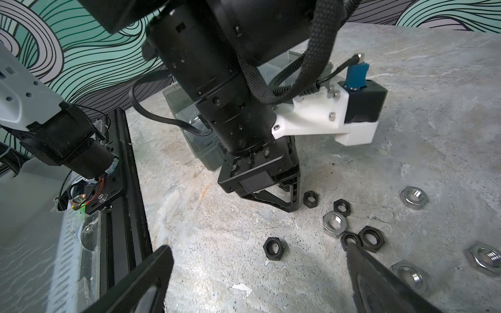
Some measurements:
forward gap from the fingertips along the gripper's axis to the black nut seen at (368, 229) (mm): 69
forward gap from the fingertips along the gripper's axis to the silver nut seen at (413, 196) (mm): 94
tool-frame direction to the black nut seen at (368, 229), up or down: down
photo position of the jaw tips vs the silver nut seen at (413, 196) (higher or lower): lower
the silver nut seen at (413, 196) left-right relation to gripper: right
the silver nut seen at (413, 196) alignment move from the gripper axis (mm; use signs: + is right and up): 178, -43
